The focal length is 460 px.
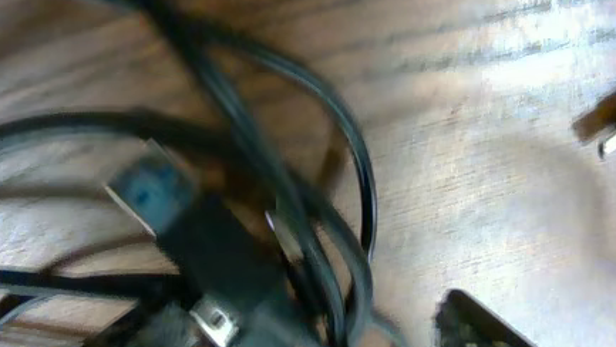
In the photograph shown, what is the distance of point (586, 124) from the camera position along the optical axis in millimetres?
110

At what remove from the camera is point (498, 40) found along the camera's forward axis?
0.09m

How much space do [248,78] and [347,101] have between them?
0.067ft

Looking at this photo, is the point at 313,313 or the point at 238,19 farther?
the point at 313,313

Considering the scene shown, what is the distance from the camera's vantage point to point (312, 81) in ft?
0.28

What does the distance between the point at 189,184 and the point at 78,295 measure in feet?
0.14

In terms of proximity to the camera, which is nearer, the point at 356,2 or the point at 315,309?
the point at 356,2

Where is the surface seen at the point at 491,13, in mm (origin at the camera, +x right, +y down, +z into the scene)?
(35, -30, 85)

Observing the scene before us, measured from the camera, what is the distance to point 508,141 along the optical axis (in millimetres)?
108

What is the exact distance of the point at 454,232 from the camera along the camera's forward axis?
0.13m

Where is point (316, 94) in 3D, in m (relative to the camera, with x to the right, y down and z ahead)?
(0.002, -0.015, 0.088)

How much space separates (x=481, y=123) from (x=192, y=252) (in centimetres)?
6.8

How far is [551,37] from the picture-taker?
0.09m

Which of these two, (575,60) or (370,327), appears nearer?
(575,60)

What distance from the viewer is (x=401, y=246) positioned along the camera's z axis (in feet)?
0.41

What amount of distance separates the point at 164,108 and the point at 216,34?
17 millimetres

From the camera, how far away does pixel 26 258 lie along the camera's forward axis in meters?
0.10
